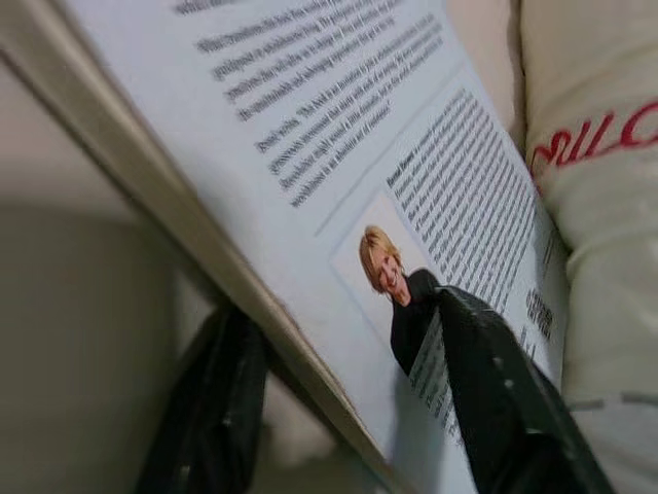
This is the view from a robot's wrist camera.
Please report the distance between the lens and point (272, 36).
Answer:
0.089 m from the camera.
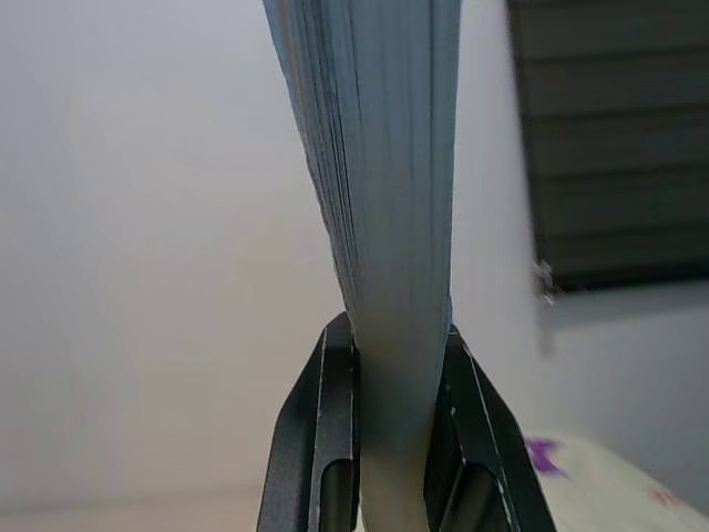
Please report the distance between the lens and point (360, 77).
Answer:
0.058 m from the camera.
